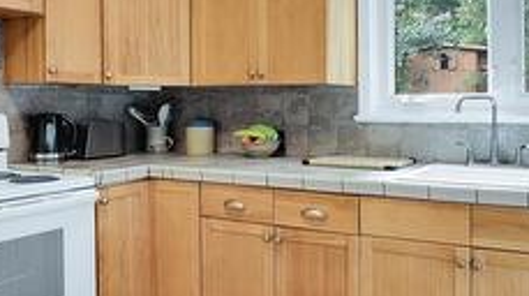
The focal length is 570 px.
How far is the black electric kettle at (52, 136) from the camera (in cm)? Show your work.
Edge pixels: (27, 136), (78, 136)
Physical span ≈ 23.3 cm
Apparent span = 78 - 27 = 51 px
Depth = focal length * physical span / apparent span = 570 * 23.3 / 51 = 260.4 cm
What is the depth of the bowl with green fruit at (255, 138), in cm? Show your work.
Edge pixels: (232, 140), (283, 140)
Physical span ≈ 25.2 cm
Apparent span = 283 - 232 = 51 px
Depth = focal length * physical span / apparent span = 570 * 25.2 / 51 = 281.6 cm
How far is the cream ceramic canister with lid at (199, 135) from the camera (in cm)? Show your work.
Edge pixels: (199, 118), (199, 156)
Physical span ≈ 19.9 cm
Apparent span = 156 - 118 = 38 px
Depth = focal length * physical span / apparent span = 570 * 19.9 / 38 = 298.5 cm
